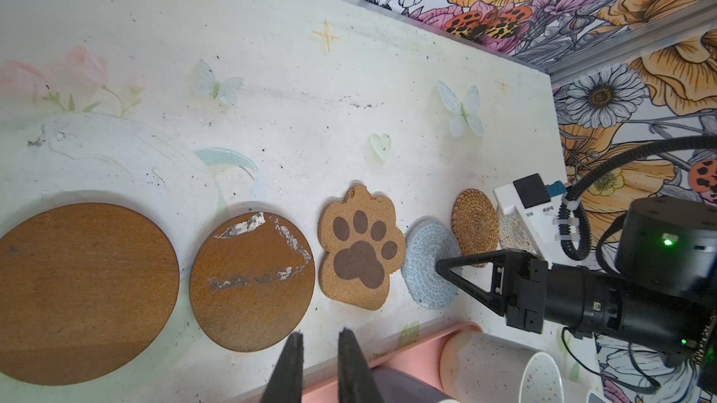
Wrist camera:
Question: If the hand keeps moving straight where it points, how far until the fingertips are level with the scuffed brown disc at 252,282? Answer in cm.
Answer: 11.8

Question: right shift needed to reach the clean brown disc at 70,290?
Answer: No.

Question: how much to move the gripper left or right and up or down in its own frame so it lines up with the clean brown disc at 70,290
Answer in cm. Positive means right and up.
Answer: (-16.9, -5.0)

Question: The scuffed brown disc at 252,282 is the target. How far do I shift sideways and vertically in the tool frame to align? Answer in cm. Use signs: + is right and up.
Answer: (-6.2, -8.5)

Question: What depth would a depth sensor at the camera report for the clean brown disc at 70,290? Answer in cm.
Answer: 18.4

